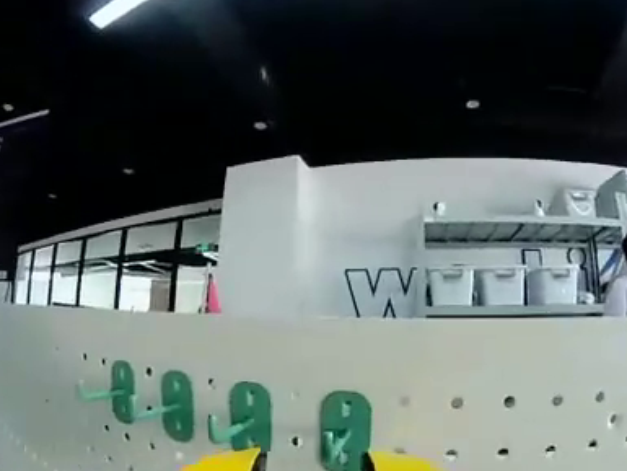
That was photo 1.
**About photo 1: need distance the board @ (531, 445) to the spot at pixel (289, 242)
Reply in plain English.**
My estimate is 263.8 centimetres.

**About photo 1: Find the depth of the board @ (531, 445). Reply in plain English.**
Roughly 11.6 centimetres.

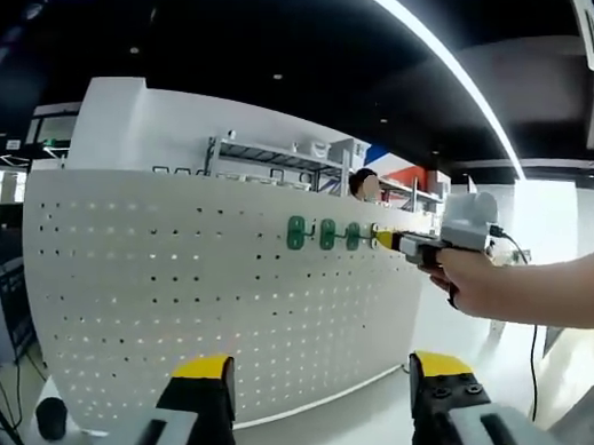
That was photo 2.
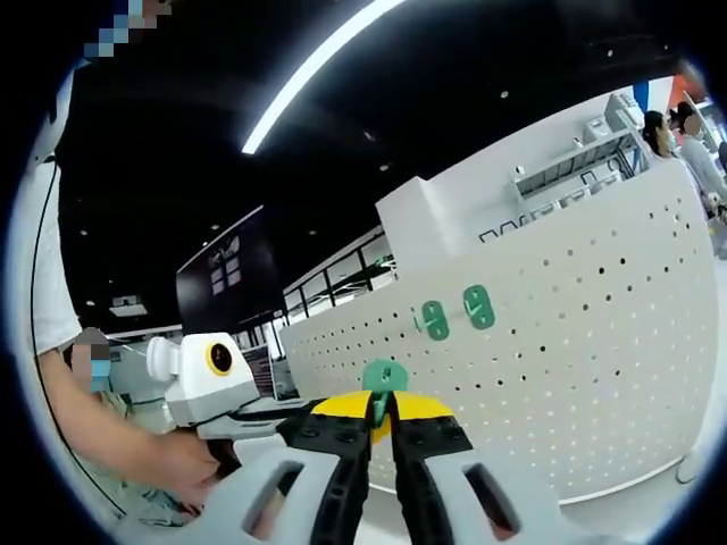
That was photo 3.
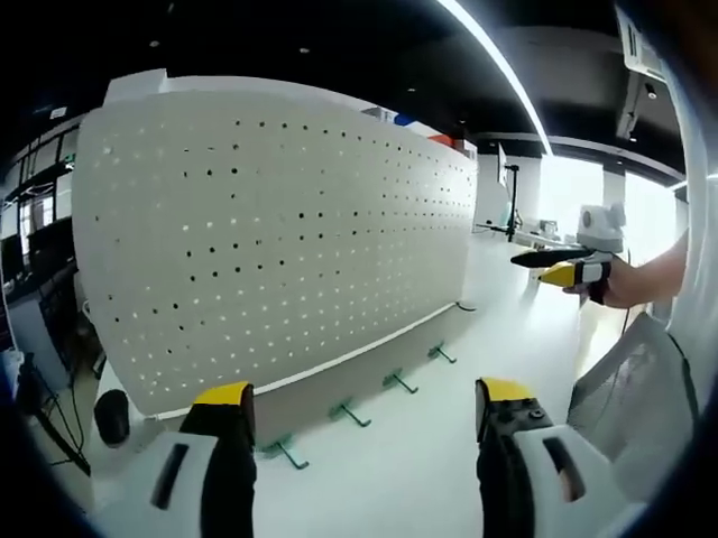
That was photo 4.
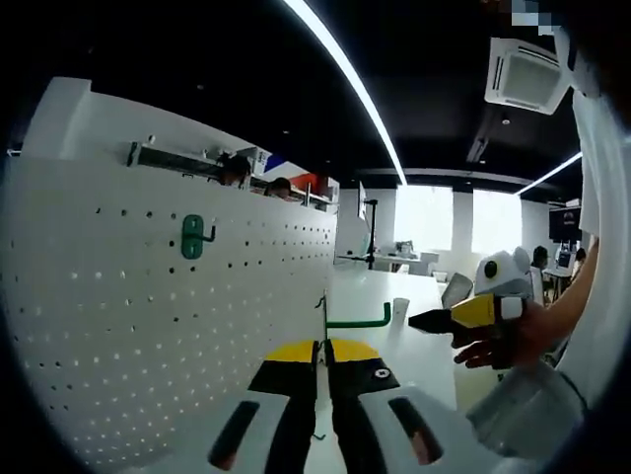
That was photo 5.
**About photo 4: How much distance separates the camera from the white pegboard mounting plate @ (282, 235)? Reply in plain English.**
25.0 centimetres, roughly.

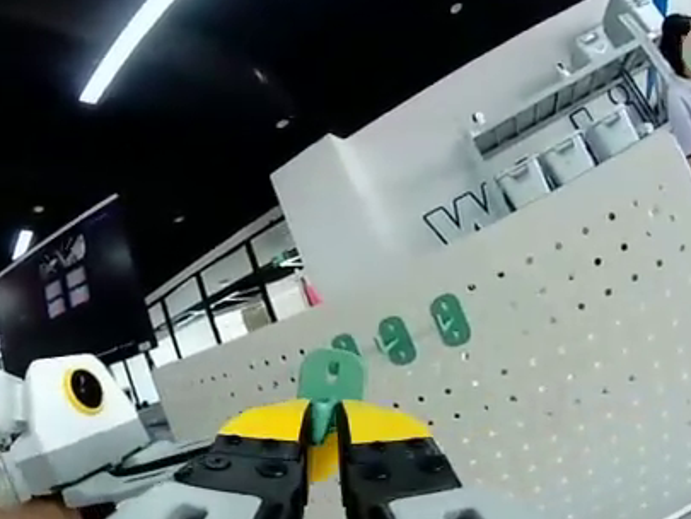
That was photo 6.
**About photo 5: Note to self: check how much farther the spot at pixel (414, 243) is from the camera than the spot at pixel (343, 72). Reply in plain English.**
360.3 centimetres behind.

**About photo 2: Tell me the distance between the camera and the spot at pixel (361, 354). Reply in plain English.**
Depth: 40.0 centimetres.

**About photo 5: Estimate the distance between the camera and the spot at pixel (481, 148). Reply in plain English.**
Somewhere near 293.8 centimetres.

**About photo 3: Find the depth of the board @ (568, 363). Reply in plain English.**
Roughly 16.4 centimetres.

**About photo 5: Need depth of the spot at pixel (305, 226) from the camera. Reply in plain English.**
36.8 centimetres, roughly.

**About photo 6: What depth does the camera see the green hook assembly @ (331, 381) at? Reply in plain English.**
The depth is 12.4 centimetres.

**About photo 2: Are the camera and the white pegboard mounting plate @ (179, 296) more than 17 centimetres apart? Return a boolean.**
True

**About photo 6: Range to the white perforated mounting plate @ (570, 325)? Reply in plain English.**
Somewhere near 24.2 centimetres.

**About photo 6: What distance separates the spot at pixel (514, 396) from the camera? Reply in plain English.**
It's about 26.7 centimetres away.

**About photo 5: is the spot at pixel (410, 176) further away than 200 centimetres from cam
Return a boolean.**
True

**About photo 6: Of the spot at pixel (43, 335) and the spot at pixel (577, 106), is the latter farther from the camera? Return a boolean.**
True

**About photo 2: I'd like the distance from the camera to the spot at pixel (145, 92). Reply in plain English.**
The spot at pixel (145, 92) sits about 211.1 centimetres away.

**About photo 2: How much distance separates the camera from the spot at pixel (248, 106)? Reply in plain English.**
Maybe 280.0 centimetres.

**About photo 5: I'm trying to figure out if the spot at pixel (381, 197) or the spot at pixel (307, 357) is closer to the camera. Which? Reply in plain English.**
The nearer one is the spot at pixel (307, 357).

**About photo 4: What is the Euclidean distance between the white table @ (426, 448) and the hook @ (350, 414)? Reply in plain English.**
Around 10.4 centimetres, point to point.

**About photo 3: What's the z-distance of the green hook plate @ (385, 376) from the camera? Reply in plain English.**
The depth is 12.3 centimetres.

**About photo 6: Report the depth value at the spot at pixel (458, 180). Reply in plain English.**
The depth is 268.6 centimetres.

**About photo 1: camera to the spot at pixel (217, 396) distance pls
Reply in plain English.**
About 17.0 centimetres from the camera.

